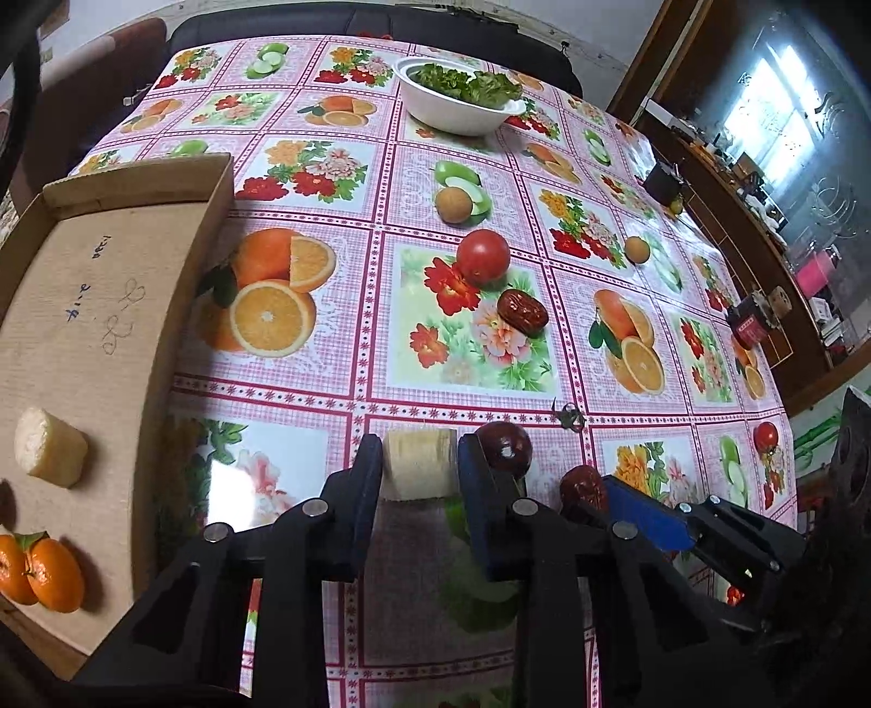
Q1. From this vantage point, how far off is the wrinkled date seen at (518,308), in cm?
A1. 18.0 cm

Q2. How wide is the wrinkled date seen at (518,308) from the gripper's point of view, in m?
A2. 0.020 m

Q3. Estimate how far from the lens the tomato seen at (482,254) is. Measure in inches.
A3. 7.1 in

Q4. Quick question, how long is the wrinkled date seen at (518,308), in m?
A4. 0.031 m

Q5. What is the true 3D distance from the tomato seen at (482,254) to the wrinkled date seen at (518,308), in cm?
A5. 3.7 cm

